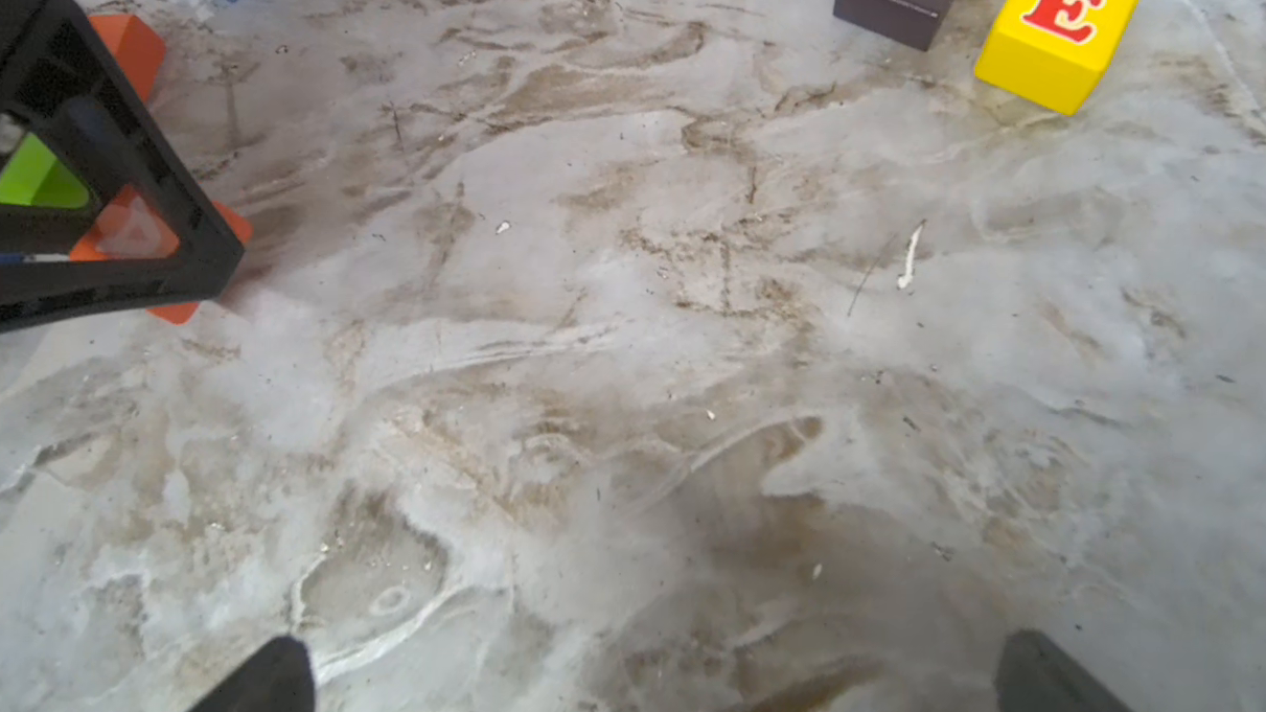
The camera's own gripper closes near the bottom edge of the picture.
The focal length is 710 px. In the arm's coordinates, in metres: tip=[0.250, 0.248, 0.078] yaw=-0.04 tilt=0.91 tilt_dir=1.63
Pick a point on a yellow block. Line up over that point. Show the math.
Yellow block: pixel (1059, 29)
Going straight down, the gripper lands at: (697, 659)
Error right in the picture: about 0.097 m
Error up in the picture: about 0.136 m
Picture right, in the arm's axes = (cos(yaw), sin(yaw)) = (cos(-0.04), sin(-0.04)) = (0.999, -0.040)
Picture up, in the arm's axes = (-sin(yaw), cos(yaw)) = (0.040, 0.999)
Move = error right * picture right + error up * picture up = 0.097 * (0.999, -0.040) + 0.136 * (0.040, 0.999) = (0.102, 0.132) m
Goal = tip + move = (0.250, 0.248) + (0.102, 0.132) = (0.352, 0.380) m
Length of the move = sqrt(0.102^2 + 0.132^2) = 0.167 m
Lined up already (within 0.02 m)? 0.167 >= 0.02, so no
